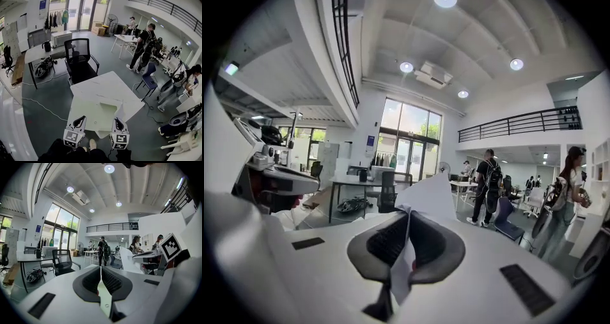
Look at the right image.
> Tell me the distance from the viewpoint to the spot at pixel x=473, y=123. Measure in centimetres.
488.3 centimetres
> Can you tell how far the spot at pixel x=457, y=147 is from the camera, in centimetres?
597.4 centimetres
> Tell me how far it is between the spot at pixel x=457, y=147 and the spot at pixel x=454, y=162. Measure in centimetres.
107.5 centimetres
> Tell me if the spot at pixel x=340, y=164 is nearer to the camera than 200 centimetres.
nope
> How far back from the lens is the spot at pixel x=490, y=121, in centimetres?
383.7 centimetres
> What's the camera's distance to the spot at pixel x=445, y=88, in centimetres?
496.3 centimetres
